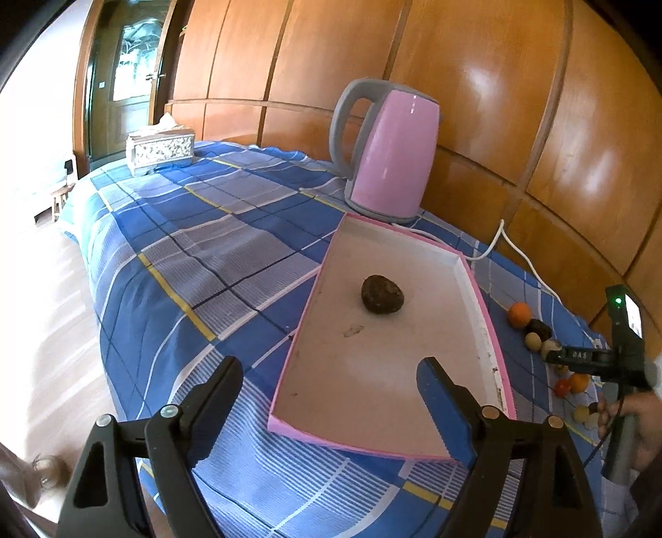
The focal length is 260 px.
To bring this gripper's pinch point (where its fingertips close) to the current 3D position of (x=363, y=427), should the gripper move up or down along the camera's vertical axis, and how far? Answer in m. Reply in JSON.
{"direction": "down", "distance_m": 0.063}

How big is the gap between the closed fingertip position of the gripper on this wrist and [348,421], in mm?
68

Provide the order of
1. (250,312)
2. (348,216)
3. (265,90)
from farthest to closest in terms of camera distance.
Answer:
(265,90) → (348,216) → (250,312)

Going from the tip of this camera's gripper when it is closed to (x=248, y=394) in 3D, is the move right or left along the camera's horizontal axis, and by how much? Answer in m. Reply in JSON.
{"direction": "left", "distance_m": 0.057}

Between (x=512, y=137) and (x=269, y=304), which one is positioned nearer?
(x=269, y=304)

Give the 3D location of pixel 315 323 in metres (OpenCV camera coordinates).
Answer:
(-0.012, 0.031, 0.224)

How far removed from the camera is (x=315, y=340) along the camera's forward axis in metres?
0.209

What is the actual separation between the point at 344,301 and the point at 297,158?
574 millimetres

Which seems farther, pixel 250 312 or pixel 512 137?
pixel 512 137

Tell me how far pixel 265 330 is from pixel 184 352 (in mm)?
72

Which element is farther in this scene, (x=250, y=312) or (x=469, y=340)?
(x=469, y=340)

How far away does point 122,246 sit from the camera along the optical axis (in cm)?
24.7

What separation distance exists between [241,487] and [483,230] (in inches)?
24.58

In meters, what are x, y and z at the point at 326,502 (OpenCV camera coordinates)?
(-0.002, 0.140, 0.123)

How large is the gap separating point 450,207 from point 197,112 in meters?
1.095

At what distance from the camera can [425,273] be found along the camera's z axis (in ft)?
1.072

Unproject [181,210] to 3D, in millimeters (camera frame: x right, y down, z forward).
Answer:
(-230, -123, 336)

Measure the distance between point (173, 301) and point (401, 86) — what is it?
441 millimetres

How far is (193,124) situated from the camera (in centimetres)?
86.4

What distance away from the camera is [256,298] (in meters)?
0.231

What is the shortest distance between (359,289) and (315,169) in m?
0.446

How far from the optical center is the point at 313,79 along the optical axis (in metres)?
0.536

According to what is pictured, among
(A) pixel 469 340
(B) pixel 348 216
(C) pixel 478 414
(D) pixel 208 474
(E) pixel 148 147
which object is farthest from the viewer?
(E) pixel 148 147

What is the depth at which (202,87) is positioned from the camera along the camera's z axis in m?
0.738

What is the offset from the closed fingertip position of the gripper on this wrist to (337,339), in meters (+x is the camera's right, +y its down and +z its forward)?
(0.008, 0.009, 0.085)

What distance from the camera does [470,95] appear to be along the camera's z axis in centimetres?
36.7

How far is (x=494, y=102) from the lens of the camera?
0.345m
